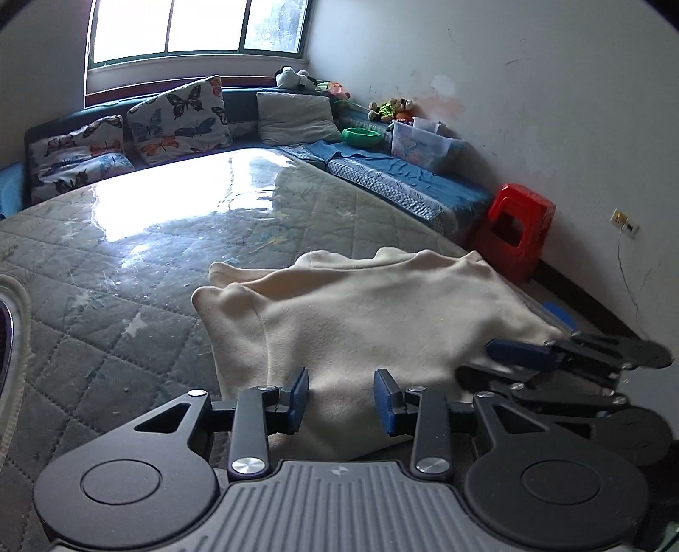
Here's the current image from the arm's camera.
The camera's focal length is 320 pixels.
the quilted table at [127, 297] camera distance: 0.22 meters.
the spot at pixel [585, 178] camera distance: 1.29 meters.
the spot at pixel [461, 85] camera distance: 1.62 meters.
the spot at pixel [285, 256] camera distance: 0.30 meters.
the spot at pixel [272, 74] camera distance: 2.34 meters.
